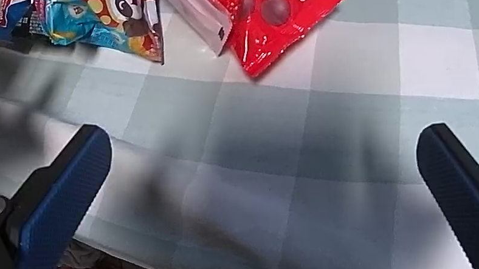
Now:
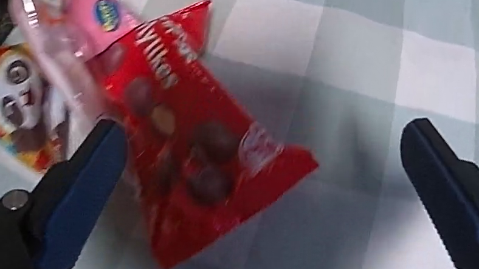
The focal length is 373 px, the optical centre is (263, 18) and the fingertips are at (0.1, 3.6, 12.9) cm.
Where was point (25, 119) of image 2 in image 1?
[133, 13]
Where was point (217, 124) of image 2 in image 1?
out of view
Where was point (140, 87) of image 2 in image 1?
out of view
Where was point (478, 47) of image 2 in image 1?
out of view
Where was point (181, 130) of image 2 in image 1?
out of view
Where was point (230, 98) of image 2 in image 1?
out of view
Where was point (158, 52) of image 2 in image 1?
out of view
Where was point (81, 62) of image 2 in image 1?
out of view
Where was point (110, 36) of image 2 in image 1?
out of view
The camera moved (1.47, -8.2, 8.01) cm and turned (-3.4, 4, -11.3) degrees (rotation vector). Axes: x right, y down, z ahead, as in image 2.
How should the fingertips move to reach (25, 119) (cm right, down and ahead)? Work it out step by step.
In image 1: (133, 13)
Lens distortion: too large to triangulate
Estimated depth ≈ 14.4 cm
Right of the camera ≈ -11.1 cm
Down from the camera ≈ 4.8 cm
Offset = (right, down, depth) − fingertips = (-11.1, 4.8, 14.4) − (0.1, 3.6, 12.9) = (-11.2, 1.2, 1.5) cm
Would closing now pinch that exact spot? no
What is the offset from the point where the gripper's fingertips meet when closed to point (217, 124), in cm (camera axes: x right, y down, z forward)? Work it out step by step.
In image 1: out of view, so can't triangulate
Estimated depth ≈ 13.6 cm
Right of the camera = (x − centre x) × depth ÷ focal length = (217 − 263) × 13.6 ÷ 373 = -1.7 cm
Down from the camera = (y − centre y) × depth ÷ focal length = (124 − 18) × 13.6 ÷ 373 = 3.9 cm
Offset = (right, down, depth) − fingertips = (-1.7, 3.9, 13.6) − (0.1, 3.6, 12.9) = (-1.8, 0.3, 0.7) cm
Would closing now pinch that exact spot? maybe
